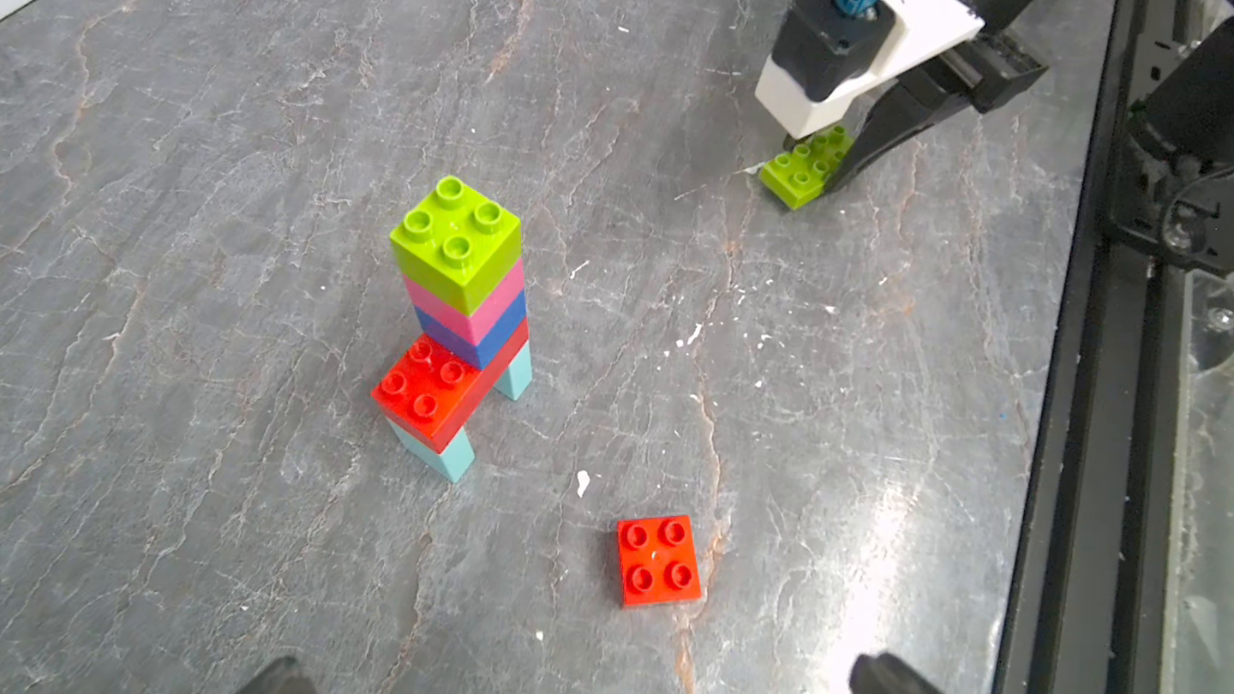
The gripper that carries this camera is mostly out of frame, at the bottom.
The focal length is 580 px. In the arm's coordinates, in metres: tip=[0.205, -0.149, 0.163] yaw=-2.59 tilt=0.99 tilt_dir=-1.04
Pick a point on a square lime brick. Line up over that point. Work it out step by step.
Square lime brick: at (458, 239)
Where the gripper would land: (567, 693)
Offset right in the image ≈ -0.039 m
Offset up in the image ≈ 0.118 m
Image right, in the arm's axes = (cos(yaw), sin(yaw)) = (cos(-2.59), sin(-2.59)) = (-0.852, -0.524)
Image up, in the arm's axes = (-sin(yaw), cos(yaw)) = (0.524, -0.852)
Move = offset right * image right + offset up * image up = -0.039 * (-0.852, -0.524) + 0.118 * (0.524, -0.852) = (0.095, -0.080) m
Target = tip + move = (0.205, -0.149) + (0.095, -0.080) = (0.300, -0.229) m
Distance to move = sqrt(0.095^2 + (-0.080)^2) = 0.124 m
Lined up before the move (within 0.02 m)? 0.124 >= 0.02, so no
